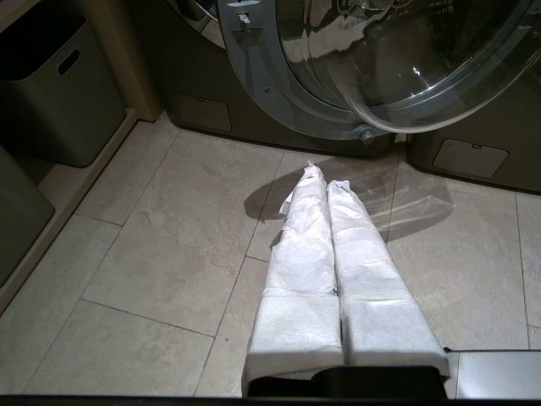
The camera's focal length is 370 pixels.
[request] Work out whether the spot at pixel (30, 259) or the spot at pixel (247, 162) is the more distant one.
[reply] spot at pixel (247, 162)
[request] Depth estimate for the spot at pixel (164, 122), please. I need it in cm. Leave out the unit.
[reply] 130.4
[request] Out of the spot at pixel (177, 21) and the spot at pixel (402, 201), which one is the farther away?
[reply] spot at pixel (402, 201)
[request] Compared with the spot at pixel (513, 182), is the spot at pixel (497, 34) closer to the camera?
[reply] yep
